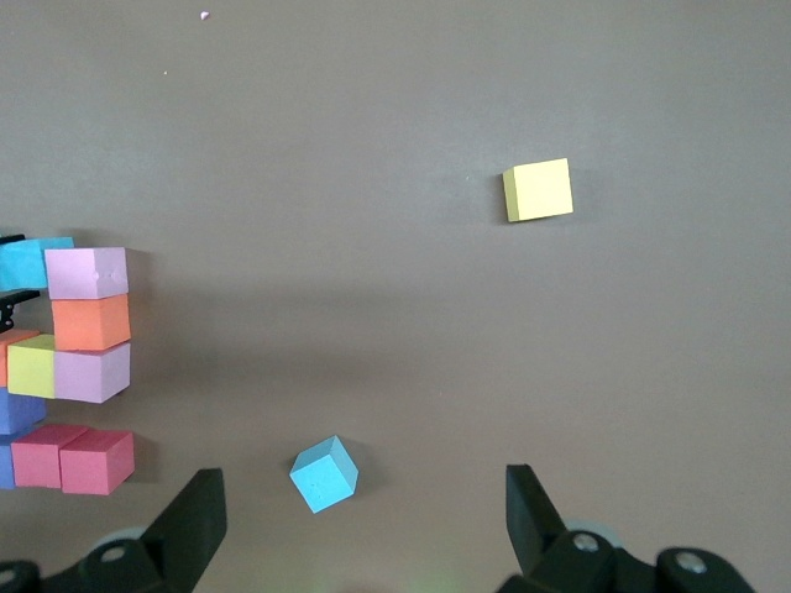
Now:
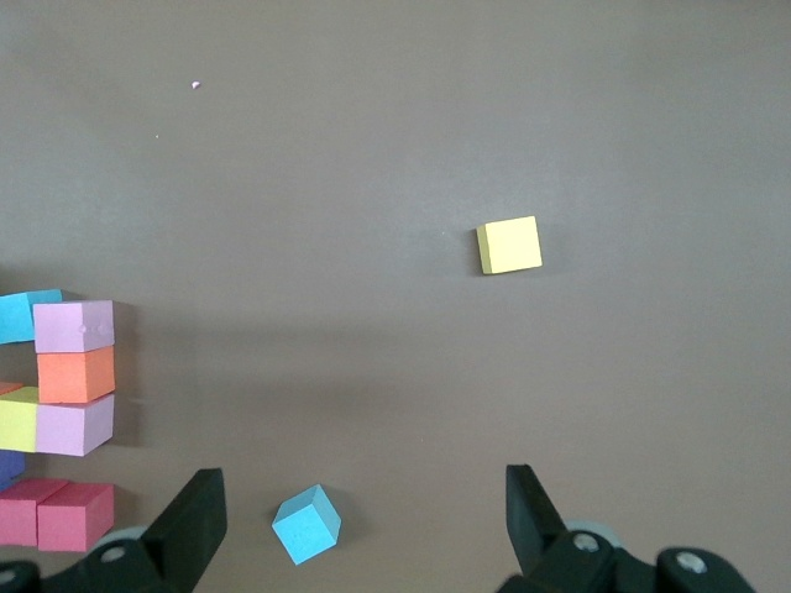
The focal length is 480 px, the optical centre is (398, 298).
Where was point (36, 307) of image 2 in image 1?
[47, 252]
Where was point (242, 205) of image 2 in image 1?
[256, 147]
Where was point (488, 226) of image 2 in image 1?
[517, 170]
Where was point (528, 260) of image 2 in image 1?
[558, 206]
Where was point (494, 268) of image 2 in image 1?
[522, 215]
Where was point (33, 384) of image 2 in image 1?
[49, 332]
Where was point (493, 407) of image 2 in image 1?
[515, 360]
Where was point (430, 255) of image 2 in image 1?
[453, 201]
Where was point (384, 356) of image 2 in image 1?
[404, 307]
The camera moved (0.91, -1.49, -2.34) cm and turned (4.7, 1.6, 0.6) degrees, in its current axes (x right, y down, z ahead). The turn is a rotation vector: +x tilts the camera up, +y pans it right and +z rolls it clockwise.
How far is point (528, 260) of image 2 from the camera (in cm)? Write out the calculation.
Same point in image 1: (558, 206)
Lens distortion: small
Corrected for the turn = (558, 206) rotated by (-4.7, -1.6, -0.6) degrees = (541, 245)
Shift in y = 245 − 260 = -15 px
Pixels from centre = 245 − 298 = -53 px
Depth = (focal length × move down − pixels from centre × move ahead) / shift = (480 × (-1.49) − (-53) × (-2.34)) / (-15) = (-715.2 − 124.02) / (-15) = -839.22 / (-15) = 55.9 cm
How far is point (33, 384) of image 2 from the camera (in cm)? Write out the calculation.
Same point in image 1: (49, 332)
Lens distortion: small
Corrected for the turn = (49, 332) rotated by (-4.7, -1.6, -0.6) degrees = (25, 377)
Shift in x = 25 − 33 = -8 px, too small to triangulate
Depth ≈ 64.0 cm
